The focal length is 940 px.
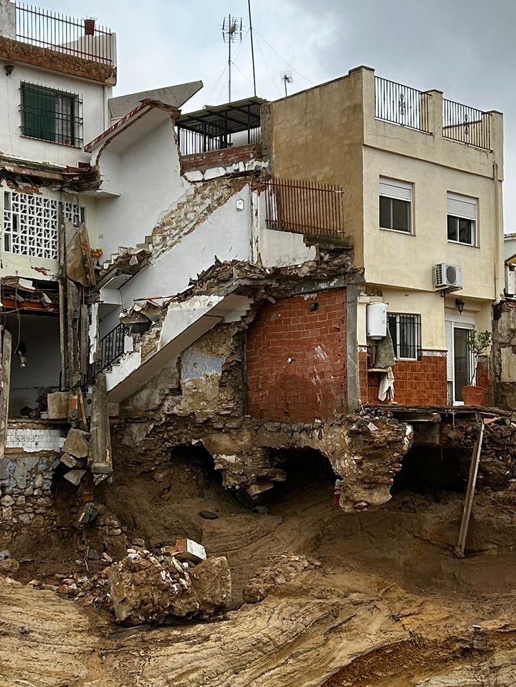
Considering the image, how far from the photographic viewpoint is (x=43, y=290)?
2167 cm

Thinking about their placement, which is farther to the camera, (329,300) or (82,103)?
(82,103)

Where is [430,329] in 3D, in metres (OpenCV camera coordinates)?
(3.86, -0.29, 21.41)

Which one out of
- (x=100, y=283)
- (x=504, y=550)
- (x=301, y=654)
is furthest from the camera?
(x=100, y=283)

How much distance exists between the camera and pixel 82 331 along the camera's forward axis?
21769mm

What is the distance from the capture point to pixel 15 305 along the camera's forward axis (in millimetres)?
21009

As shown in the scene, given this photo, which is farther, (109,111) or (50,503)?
(109,111)

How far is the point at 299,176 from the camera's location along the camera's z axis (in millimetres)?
21156

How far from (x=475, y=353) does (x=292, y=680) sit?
40.2 ft

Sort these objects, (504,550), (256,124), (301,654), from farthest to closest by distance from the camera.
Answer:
(256,124)
(504,550)
(301,654)

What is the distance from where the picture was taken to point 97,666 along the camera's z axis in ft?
41.0

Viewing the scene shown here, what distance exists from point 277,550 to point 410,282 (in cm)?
687

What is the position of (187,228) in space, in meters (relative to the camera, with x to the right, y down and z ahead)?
(-1.57, -2.55, 20.93)

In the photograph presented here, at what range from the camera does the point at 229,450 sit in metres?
19.8

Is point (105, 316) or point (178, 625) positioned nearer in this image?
point (178, 625)

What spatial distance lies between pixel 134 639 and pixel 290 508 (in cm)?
709

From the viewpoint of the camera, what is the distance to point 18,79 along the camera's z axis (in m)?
22.2

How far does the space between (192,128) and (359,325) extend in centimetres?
1022

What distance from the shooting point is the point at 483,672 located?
42.4 feet

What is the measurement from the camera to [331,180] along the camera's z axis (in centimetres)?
2057

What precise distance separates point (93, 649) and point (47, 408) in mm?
9883

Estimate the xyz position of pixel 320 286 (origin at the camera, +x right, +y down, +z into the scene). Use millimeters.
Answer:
(1253, -1143, 19208)

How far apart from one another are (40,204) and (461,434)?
10.9 m
